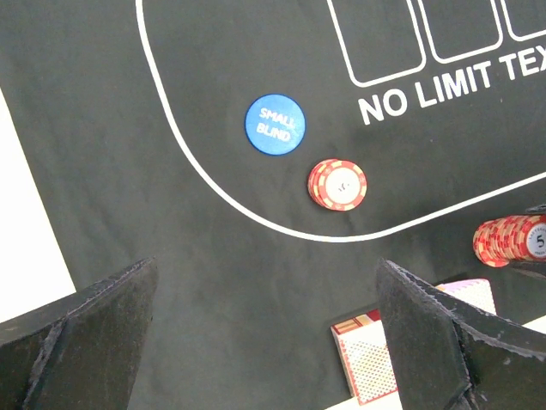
1. How far should the jaws open to grab the blue button? I need it in inches. A rough figure will do. Digits only.
2
2. Guess how far the blue button is from the lens. I need it in inches. A rough figure will do. Digits only.
12
